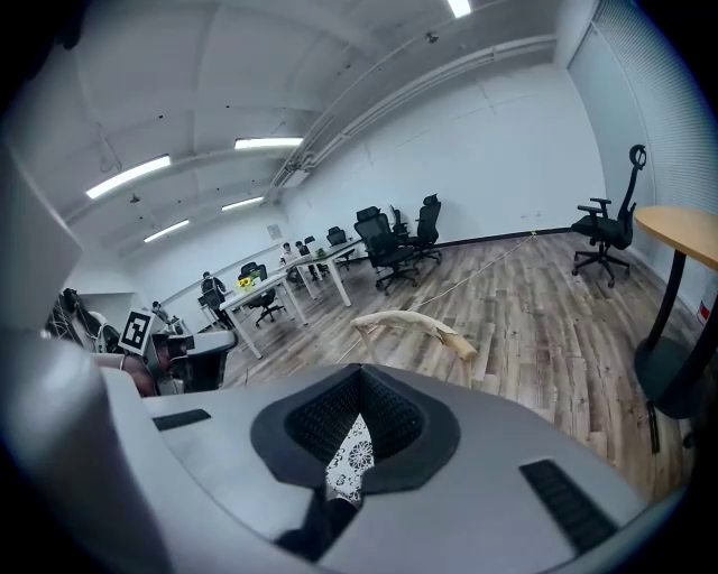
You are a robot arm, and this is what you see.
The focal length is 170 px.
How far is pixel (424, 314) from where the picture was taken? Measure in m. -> 1.527
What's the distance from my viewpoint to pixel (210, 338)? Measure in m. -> 0.195
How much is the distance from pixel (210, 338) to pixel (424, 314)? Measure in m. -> 1.577
